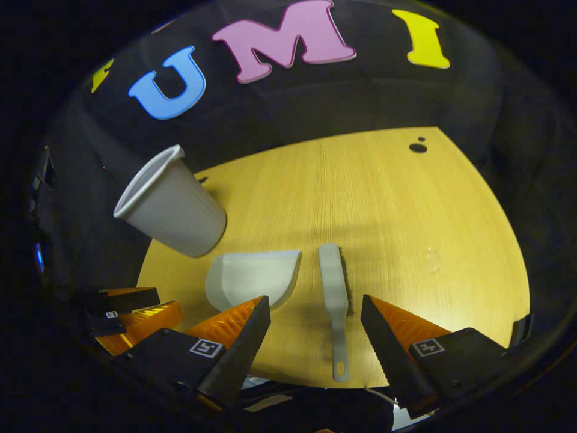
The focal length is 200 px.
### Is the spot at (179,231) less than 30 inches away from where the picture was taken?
Yes

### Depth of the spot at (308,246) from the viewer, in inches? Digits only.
14.2

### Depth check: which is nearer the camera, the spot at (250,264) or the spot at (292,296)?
spot at (292,296)

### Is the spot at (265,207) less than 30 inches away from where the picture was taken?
Yes

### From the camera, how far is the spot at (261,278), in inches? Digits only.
13.8

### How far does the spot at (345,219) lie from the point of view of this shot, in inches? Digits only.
14.6

